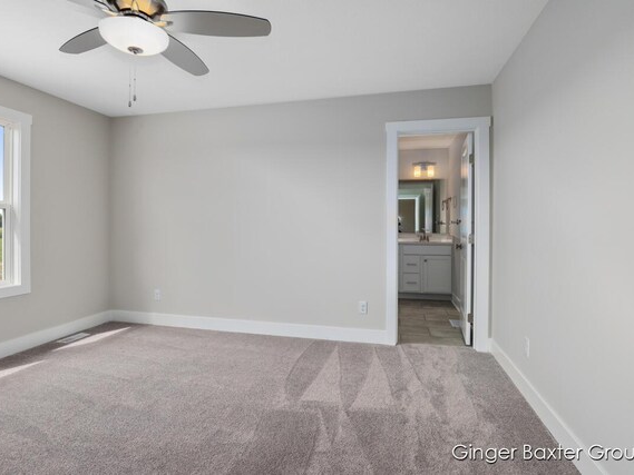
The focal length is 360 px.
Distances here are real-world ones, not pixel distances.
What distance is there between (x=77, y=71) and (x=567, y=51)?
3.37 metres

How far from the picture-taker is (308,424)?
2.03m

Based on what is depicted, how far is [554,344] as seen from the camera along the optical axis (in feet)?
6.54

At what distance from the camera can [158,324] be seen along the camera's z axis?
400cm

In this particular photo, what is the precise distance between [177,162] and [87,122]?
1.02 metres

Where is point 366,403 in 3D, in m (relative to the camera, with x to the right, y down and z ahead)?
(0.31, 1.05, 2.29)

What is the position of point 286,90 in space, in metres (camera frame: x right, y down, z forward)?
(-0.28, -1.36, 3.33)

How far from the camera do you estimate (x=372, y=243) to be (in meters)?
3.46

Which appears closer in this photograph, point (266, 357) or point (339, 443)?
point (339, 443)

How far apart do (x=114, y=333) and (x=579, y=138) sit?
13.5 ft

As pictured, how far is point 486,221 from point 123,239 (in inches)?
151

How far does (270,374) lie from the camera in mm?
2714

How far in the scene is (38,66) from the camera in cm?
274

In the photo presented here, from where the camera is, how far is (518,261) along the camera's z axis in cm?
255

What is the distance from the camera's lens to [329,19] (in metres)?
2.18

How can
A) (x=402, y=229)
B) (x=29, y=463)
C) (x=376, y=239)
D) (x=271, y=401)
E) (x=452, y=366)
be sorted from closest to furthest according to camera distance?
(x=29, y=463) → (x=271, y=401) → (x=452, y=366) → (x=376, y=239) → (x=402, y=229)

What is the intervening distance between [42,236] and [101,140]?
4.23 feet

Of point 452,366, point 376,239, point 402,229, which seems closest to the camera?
point 452,366

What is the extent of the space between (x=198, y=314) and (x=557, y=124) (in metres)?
3.54

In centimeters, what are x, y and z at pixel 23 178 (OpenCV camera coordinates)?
(-259, -52, 311)

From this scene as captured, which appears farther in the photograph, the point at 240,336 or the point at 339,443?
the point at 240,336

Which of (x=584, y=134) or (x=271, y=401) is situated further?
(x=271, y=401)

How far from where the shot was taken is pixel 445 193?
5.98 m
